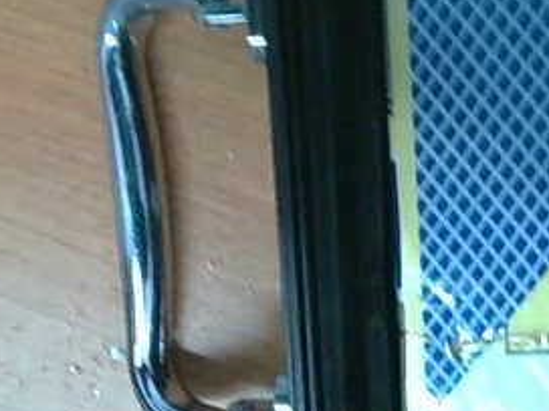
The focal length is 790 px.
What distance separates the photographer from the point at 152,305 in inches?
6.90

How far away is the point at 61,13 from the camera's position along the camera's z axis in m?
0.175

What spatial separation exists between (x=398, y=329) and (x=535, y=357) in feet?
0.082

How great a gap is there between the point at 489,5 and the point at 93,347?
11.6 cm

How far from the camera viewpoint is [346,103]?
5.48 inches

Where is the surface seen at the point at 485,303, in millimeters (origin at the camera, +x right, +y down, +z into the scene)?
(38, 18, 148)

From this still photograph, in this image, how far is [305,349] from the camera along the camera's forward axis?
0.145 meters

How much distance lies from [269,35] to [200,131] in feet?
0.139

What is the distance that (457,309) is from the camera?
14.9 cm

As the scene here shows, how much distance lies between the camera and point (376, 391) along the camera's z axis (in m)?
0.155

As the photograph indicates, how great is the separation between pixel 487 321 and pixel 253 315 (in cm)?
5.5

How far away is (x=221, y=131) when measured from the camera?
0.175 meters

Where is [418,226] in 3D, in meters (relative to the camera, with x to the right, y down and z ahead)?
(0.026, 0.004, 0.147)

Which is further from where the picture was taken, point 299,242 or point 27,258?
point 27,258

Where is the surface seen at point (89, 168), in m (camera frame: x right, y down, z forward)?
(-0.043, -0.009, 0.181)

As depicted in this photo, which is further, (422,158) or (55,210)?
(55,210)

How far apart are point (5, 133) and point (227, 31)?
58 mm

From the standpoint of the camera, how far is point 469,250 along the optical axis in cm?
14.7

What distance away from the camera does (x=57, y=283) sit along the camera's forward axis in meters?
0.187

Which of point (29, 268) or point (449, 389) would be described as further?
point (29, 268)

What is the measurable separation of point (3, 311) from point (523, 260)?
4.75 inches
